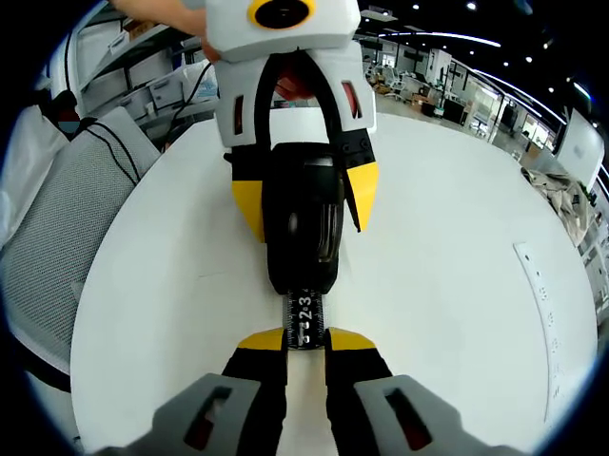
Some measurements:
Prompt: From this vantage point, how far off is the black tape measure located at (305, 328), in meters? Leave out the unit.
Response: 0.112

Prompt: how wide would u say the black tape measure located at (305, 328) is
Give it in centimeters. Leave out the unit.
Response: 2.4

